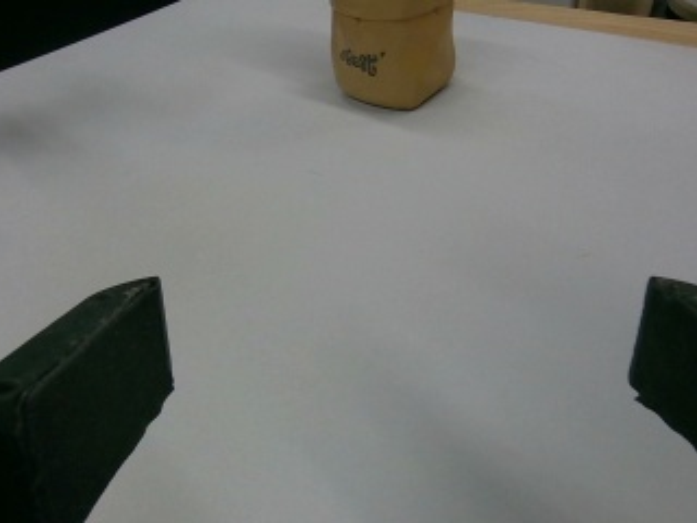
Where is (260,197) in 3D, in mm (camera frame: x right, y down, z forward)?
(-50, -37, 270)

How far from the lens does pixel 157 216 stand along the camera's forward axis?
0.896ft

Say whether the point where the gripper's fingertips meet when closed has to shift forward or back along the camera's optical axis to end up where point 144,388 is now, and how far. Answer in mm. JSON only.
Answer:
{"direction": "back", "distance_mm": 31}

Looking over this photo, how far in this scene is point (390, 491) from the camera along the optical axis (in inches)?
5.77

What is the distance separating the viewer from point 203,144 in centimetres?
32.6

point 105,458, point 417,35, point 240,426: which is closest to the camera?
point 105,458

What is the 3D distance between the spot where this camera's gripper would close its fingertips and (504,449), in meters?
0.076

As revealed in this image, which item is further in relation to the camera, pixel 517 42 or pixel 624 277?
pixel 517 42

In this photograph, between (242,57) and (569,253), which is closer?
(569,253)

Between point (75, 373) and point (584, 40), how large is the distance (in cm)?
40.1

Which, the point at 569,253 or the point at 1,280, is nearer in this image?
the point at 569,253

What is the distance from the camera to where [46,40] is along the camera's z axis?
1.936 ft

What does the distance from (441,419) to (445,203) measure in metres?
0.116

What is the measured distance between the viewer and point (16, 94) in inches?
17.99

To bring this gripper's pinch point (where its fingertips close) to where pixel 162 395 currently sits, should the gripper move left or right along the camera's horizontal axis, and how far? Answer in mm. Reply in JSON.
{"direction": "left", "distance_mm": 45}

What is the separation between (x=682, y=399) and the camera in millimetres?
79

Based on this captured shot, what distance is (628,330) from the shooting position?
0.565 feet

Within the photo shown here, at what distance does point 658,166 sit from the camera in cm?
23.4

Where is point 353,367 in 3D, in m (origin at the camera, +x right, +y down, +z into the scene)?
(0.002, 0.040, 0.181)

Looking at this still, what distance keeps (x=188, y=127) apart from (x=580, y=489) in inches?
12.82

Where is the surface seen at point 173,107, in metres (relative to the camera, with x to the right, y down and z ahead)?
(-0.139, -0.122, 0.377)

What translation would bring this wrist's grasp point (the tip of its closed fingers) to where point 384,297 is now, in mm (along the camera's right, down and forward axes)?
(5, 9, 91)

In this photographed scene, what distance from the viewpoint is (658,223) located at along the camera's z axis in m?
0.206

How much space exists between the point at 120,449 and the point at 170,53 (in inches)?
18.95

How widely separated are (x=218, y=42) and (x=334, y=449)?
0.440 meters

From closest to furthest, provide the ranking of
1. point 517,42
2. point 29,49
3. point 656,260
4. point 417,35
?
point 656,260
point 417,35
point 517,42
point 29,49

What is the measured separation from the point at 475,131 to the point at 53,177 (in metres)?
0.284
